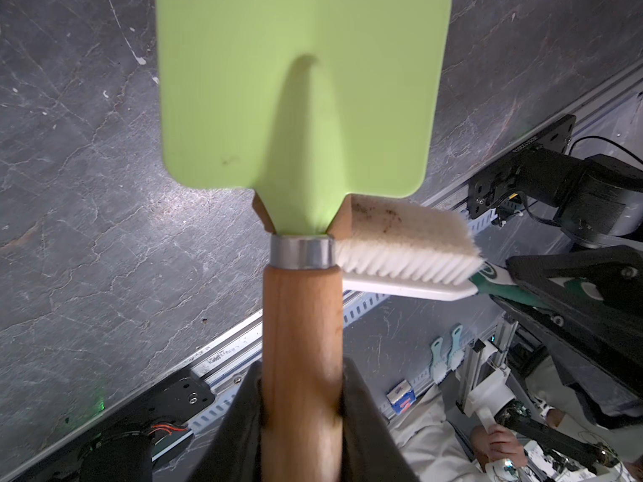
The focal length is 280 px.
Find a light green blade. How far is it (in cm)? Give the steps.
Position in the image: (301, 64)
Edges: (161, 105), (434, 105)
Span in the image = 434 - 161 = 273 px
True span ≈ 7.0 cm
Distance = focal length · true span / span in the image = 280 · 7.0 / 273 = 7.2 cm
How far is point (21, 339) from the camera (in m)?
0.215
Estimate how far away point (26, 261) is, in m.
0.192
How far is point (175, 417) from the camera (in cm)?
31.8
